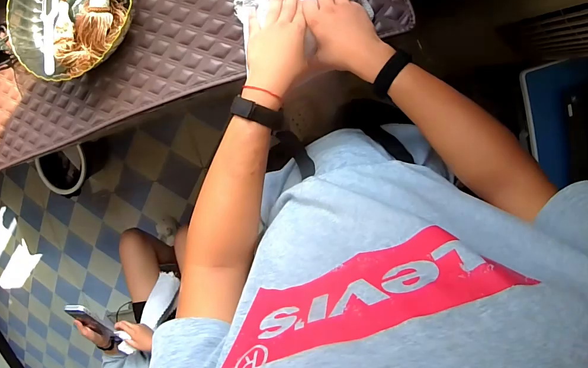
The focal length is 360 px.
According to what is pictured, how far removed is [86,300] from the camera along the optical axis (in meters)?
1.788

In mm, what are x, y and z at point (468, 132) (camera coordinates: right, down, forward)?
(198, -53, 376)

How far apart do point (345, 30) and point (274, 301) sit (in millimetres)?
337

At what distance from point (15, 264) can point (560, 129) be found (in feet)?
9.054

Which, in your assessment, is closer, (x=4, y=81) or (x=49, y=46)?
(x=49, y=46)

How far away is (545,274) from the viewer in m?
0.211

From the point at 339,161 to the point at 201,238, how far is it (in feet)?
0.697

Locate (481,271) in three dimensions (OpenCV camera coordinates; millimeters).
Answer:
(129, 66, 226)

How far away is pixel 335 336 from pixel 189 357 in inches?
5.71

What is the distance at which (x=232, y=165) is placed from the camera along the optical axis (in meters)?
0.423

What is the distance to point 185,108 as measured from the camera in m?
1.407

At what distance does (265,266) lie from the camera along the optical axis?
381 millimetres

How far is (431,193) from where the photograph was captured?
384mm

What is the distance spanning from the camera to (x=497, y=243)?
27.5 cm

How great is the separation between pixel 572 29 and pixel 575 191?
0.514 metres

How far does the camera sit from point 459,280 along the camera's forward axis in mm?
231

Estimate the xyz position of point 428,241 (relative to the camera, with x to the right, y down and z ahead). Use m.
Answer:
(0.110, 0.050, 0.285)

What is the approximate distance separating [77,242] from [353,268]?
1.852 m

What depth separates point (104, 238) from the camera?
1.660 meters
